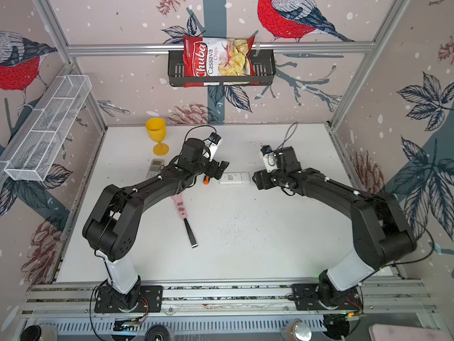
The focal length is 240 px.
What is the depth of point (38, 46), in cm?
82.6
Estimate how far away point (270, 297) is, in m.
0.761
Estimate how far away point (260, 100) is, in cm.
117.8
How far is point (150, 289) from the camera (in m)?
0.759
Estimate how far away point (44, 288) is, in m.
0.779
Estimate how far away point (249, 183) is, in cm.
100.7
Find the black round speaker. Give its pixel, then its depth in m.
(157, 338), 0.590 m
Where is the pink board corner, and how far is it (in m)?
(386, 338), 0.662 m
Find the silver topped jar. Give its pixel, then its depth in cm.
(296, 333), 60.1 cm
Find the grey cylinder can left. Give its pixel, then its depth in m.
(39, 335), 0.614 m
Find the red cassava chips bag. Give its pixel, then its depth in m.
(203, 55), 0.884 m
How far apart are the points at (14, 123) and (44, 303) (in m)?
0.563
